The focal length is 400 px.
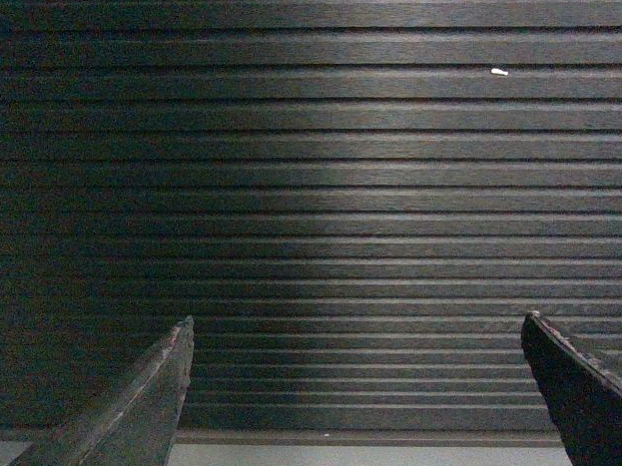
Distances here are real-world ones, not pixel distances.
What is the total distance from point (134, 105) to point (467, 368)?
396 millimetres

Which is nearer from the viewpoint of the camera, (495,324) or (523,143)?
(523,143)

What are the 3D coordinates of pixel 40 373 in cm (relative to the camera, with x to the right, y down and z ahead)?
(-29.0, 15.1, 42.9)

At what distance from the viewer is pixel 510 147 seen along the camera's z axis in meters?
0.300

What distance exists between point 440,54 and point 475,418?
39.7 centimetres

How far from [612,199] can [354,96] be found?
0.227 m

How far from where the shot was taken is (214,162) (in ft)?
1.025

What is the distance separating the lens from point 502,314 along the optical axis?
1.248 ft

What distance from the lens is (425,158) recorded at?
0.305m

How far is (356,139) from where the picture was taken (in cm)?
29.8

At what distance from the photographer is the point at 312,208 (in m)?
0.329

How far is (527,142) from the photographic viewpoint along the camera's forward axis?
0.978 feet

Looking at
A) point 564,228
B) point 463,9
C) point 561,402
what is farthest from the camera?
point 564,228

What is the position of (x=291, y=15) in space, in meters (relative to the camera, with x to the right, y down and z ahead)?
(-0.013, -0.142, 0.264)

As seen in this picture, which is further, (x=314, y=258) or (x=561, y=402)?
(x=314, y=258)

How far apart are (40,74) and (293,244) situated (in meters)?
0.221

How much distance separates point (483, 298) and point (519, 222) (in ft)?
0.271

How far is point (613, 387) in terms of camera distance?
2.80 inches

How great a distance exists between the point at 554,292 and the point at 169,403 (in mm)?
380

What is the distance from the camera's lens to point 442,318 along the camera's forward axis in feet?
1.273

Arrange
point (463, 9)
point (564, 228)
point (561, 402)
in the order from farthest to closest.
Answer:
point (564, 228)
point (463, 9)
point (561, 402)

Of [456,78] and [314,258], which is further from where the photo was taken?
[314,258]

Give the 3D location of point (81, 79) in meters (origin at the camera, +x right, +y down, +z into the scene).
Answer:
(-0.160, -0.107, 0.283)
